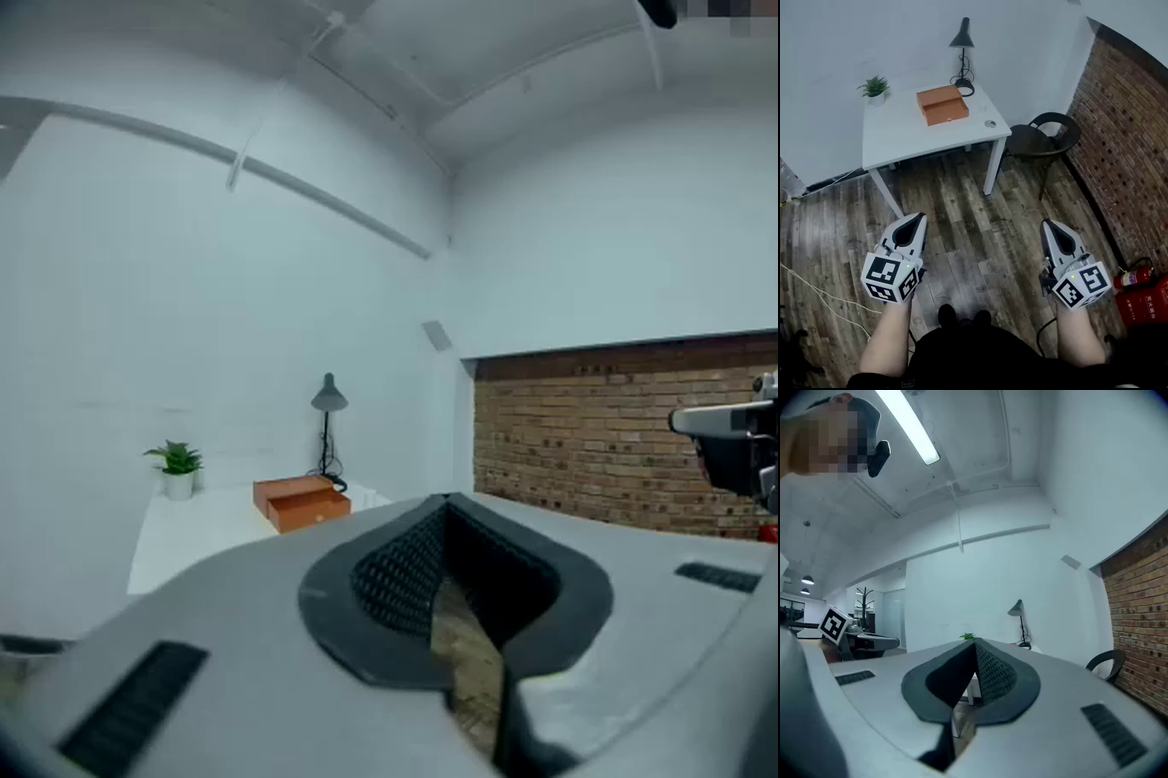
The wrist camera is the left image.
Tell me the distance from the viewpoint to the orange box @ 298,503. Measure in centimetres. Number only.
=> 85.9
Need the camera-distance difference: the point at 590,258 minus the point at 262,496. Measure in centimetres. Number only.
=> 20.3
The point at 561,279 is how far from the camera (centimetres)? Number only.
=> 112.5
